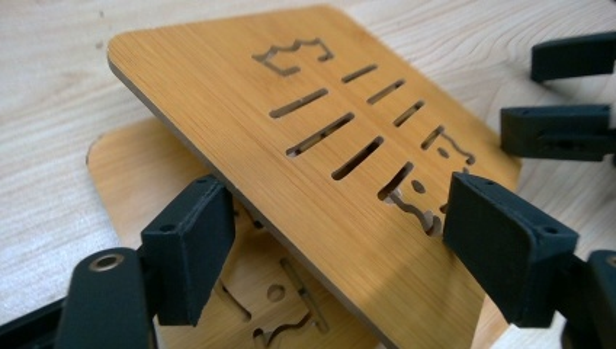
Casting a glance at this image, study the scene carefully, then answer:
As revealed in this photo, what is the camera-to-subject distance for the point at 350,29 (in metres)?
0.170

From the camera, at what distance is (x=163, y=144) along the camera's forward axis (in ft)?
0.410

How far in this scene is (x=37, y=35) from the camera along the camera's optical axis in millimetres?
146

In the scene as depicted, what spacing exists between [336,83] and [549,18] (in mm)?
240

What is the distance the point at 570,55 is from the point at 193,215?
0.751 feet

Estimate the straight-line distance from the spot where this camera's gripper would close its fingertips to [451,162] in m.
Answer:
0.050

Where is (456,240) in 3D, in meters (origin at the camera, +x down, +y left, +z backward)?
(0.018, -0.042, -0.088)

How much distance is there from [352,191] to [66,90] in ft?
0.431

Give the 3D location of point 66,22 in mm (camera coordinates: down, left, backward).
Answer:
(-74, 118, -153)

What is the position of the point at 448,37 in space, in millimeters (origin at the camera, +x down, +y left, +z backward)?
(-93, -95, -212)

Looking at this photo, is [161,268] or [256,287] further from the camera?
[256,287]

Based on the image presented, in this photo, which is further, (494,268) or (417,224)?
(417,224)

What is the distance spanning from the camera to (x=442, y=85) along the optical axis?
0.187 meters

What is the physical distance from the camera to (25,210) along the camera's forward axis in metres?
0.110

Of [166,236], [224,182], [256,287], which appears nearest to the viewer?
[166,236]

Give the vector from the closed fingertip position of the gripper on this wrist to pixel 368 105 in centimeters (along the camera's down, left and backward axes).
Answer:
(-3.6, -1.5, -1.5)

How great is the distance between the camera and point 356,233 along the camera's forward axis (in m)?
0.086

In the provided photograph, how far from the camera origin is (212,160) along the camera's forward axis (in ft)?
0.274

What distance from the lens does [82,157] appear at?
123mm

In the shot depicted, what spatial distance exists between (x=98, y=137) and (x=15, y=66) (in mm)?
52

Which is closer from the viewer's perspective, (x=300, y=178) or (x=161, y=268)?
(x=161, y=268)

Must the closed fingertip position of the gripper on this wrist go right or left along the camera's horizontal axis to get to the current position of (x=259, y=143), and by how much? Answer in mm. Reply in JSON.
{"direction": "left", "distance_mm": 24}

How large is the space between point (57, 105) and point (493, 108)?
22.2 cm

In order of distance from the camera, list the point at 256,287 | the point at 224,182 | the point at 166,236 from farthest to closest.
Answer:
the point at 256,287, the point at 224,182, the point at 166,236

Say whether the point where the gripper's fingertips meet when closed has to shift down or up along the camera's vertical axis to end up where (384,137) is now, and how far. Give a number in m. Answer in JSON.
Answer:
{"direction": "up", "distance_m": 0.021}

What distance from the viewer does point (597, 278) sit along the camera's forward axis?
55 millimetres

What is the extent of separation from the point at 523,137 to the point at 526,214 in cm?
9.7
